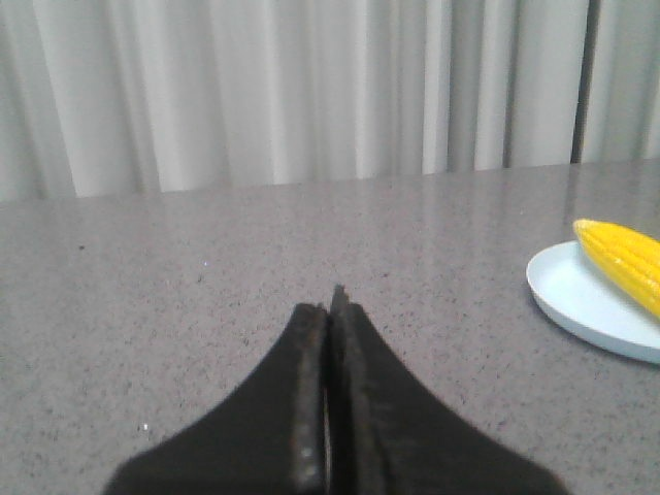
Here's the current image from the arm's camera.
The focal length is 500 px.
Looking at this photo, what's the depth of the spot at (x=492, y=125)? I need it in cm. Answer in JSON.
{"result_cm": 80.2}

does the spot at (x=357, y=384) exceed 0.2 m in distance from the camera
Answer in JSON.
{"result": false}

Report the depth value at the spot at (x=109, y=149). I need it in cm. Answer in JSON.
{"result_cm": 77.0}

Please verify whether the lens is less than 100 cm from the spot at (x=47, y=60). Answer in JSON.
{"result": true}

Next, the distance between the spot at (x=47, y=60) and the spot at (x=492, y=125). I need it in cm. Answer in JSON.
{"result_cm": 65.7}

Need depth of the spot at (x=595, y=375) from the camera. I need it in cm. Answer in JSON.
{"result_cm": 33.8}

